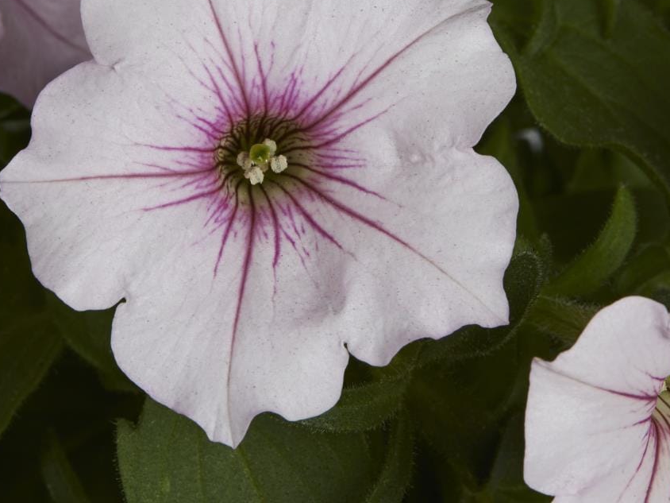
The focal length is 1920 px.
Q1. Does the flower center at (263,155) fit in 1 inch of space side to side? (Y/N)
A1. Y

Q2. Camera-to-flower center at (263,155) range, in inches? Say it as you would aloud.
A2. nine inches

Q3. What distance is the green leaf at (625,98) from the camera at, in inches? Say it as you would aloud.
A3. ten inches

